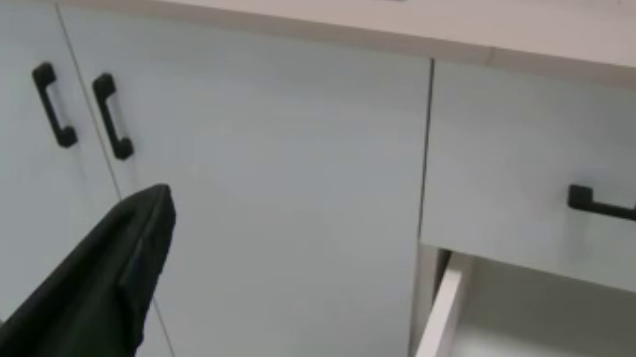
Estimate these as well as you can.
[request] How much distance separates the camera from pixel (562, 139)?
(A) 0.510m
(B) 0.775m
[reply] (A)
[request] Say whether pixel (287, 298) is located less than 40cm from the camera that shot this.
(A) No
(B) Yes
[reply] (A)
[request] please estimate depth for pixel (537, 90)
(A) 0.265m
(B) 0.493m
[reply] (B)
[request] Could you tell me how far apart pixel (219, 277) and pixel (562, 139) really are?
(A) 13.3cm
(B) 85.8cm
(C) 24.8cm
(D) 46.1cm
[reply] (D)
